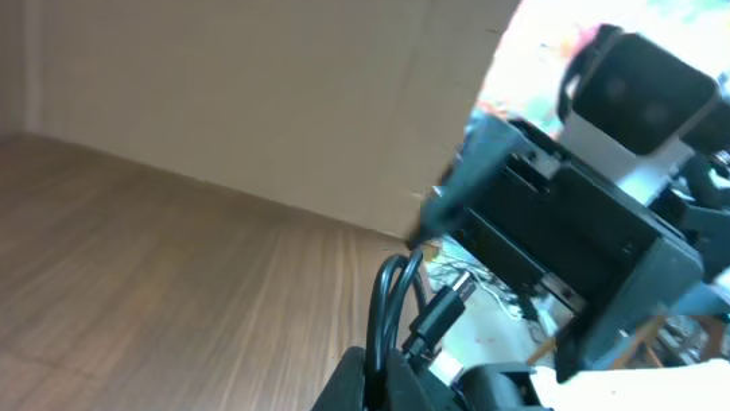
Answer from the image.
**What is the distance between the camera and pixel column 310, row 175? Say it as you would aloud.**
eighty-six centimetres

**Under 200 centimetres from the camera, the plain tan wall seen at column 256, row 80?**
yes

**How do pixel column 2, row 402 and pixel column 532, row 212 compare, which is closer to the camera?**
pixel column 532, row 212

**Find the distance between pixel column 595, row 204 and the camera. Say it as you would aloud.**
nineteen centimetres

